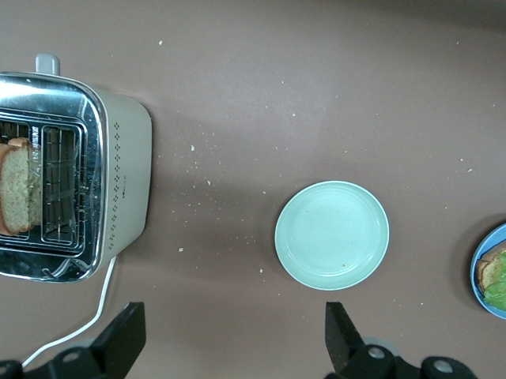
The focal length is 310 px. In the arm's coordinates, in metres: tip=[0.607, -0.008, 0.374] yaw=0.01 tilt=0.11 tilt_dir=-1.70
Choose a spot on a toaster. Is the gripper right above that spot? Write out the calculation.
Toaster: pixel (88, 133)
Spot straight below the gripper: (253, 185)
Error right in the image: about -0.179 m
Error up in the image: about 0.094 m
Image right, in the arm's axes = (cos(yaw), sin(yaw)) = (cos(0.01), sin(0.01)) = (1.000, 0.010)
Image up, in the arm's axes = (-sin(yaw), cos(yaw)) = (-0.010, 1.000)
Move = error right * image right + error up * image up = -0.179 * (1.000, 0.010) + 0.094 * (-0.010, 1.000) = (-0.180, 0.092) m
Target = tip + move = (0.607, -0.008) + (-0.180, 0.092) = (0.427, 0.084) m
Length of the move = sqrt((-0.180)^2 + 0.092^2) = 0.202 m
Lined up (within 0.02 m)? 0.202 >= 0.02, so no
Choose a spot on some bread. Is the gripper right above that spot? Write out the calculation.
Bread: pixel (20, 185)
Spot straight below the gripper: (253, 185)
Error right in the image: about -0.254 m
Error up in the image: about 0.039 m
Image right, in the arm's axes = (cos(yaw), sin(yaw)) = (cos(0.01), sin(0.01)) = (1.000, 0.010)
Image up, in the arm's axes = (-sin(yaw), cos(yaw)) = (-0.010, 1.000)
Move = error right * image right + error up * image up = -0.254 * (1.000, 0.010) + 0.039 * (-0.010, 1.000) = (-0.254, 0.036) m
Target = tip + move = (0.607, -0.008) + (-0.254, 0.036) = (0.353, 0.028) m
Length of the move = sqrt((-0.254)^2 + 0.036^2) = 0.257 m
Lined up (within 0.02 m)? 0.257 >= 0.02, so no
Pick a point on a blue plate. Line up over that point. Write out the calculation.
Blue plate: pixel (333, 232)
Spot straight below the gripper: (253, 185)
Error right in the image: about 0.142 m
Error up in the image: about -0.086 m
Image right, in the arm's axes = (cos(yaw), sin(yaw)) = (cos(0.01), sin(0.01)) = (1.000, 0.010)
Image up, in the arm's axes = (-sin(yaw), cos(yaw)) = (-0.010, 1.000)
Move = error right * image right + error up * image up = 0.142 * (1.000, 0.010) + (-0.086) * (-0.010, 1.000) = (0.143, -0.085) m
Target = tip + move = (0.607, -0.008) + (0.143, -0.085) = (0.750, -0.093) m
Length of the move = sqrt(0.143^2 + (-0.085)^2) = 0.166 m
Lined up to begin with (within 0.02 m)? 0.166 >= 0.02, so no
